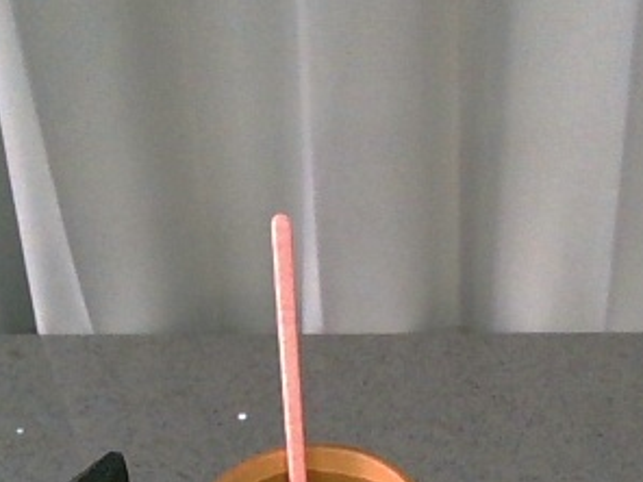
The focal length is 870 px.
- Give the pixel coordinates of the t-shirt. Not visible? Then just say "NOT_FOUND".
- NOT_FOUND
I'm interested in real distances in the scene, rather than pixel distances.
- how far pixel (502, 129) from pixel (641, 44)
No need to be exact. Write numbers in words.
- eleven centimetres
- What depth does the camera see pixel (44, 213) at? No need to be exact. Write numbers in words.
- sixty-one centimetres
- Find the chopstick and give the pixel. Not visible? Then just say "NOT_FOUND".
- (292, 407)
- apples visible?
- nope
